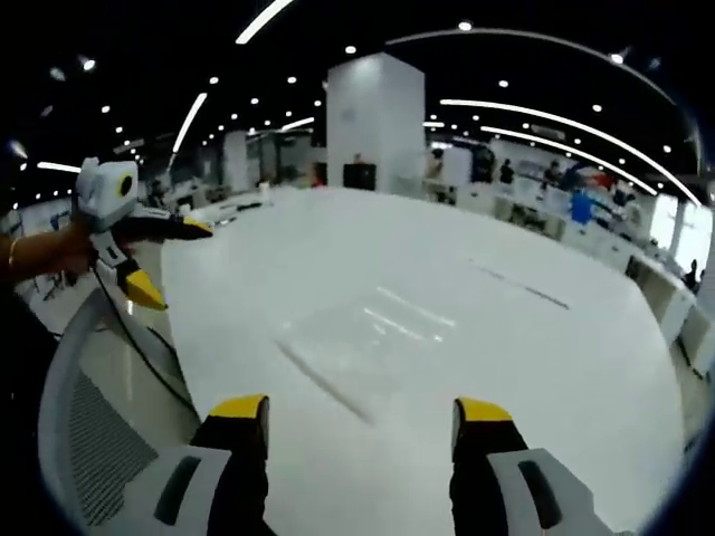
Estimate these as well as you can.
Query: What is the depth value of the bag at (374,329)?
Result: 33.4 cm from the camera.
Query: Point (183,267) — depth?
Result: I'd say 51.5 cm.
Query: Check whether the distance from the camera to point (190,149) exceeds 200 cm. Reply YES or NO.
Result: YES
